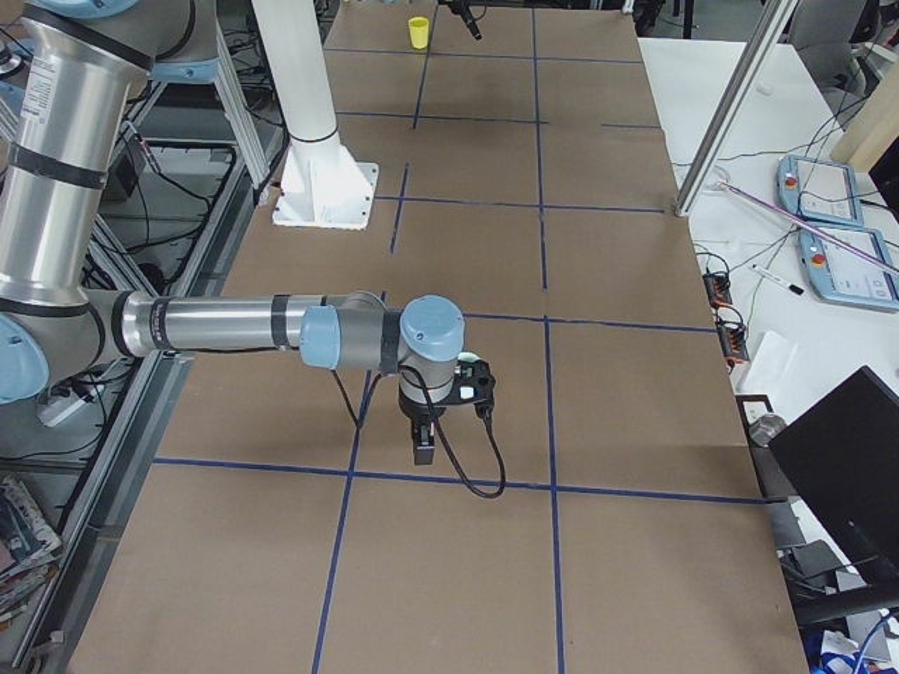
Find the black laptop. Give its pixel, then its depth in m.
(842, 454), 0.825 m
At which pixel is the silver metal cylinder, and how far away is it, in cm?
(766, 427), 109.8 cm
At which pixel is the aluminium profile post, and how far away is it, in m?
(773, 28), 1.019 m
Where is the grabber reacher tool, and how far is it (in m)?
(757, 200), 1.636 m
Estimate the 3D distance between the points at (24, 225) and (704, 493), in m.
1.13
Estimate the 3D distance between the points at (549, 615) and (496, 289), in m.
0.71
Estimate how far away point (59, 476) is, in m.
1.76
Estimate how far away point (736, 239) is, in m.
1.51
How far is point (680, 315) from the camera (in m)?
1.25
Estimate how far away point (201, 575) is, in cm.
92.0
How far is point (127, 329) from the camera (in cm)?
70.3
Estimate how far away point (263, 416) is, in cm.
109.2
